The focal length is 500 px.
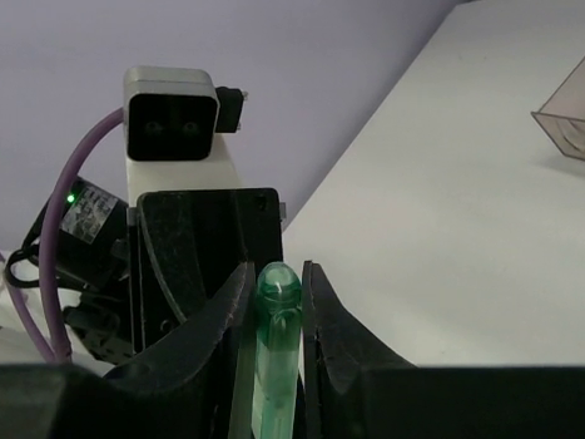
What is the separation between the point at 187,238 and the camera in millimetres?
218

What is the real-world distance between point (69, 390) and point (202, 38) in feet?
2.511

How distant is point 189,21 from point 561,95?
51.6cm

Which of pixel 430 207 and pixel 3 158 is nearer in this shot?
pixel 430 207

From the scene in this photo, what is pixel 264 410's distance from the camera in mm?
153

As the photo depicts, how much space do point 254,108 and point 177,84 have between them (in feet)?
1.891

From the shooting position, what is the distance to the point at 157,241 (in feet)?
0.699

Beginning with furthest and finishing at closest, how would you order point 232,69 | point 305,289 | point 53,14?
point 232,69 > point 53,14 > point 305,289

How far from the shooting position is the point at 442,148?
63.8cm

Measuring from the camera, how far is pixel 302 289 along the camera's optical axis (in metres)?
0.123

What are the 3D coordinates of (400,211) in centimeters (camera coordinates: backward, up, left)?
(-62.7, 1.0, -13.7)

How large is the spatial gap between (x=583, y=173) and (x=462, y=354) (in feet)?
0.661

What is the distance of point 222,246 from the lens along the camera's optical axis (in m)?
0.223

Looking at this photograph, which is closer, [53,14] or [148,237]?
[148,237]

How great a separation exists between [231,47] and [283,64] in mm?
89

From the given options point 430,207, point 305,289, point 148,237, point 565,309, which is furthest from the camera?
point 430,207

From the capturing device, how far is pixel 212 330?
0.094 m

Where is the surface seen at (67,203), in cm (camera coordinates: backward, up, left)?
(-29.1, 0.9, 13.2)

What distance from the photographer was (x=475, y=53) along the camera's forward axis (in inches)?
28.09

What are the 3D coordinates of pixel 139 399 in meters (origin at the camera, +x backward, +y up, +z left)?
(-0.043, -0.016, 0.013)

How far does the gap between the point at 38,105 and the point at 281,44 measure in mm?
368

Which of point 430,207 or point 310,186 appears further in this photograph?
point 310,186

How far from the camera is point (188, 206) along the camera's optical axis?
22.5 centimetres
